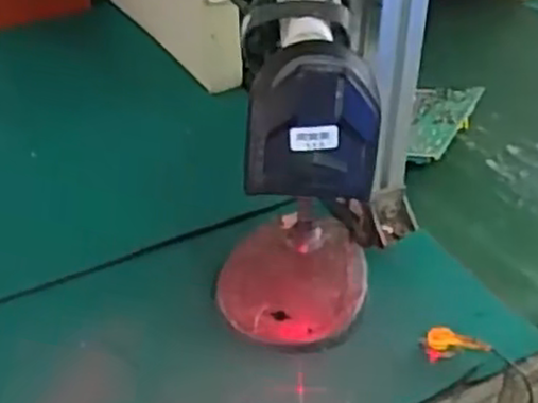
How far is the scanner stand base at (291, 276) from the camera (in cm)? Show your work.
Edge pixels: (216, 281), (368, 280)
Actual size ~ 11.3 cm
Size in pixels = sqrt((368 - 216)**2 + (281 - 280)**2) = 152 px
Focal length ~ 770 px
Depth = focal length * actual size / size in pixels = 770 * 11.3 / 152 = 57.2 cm
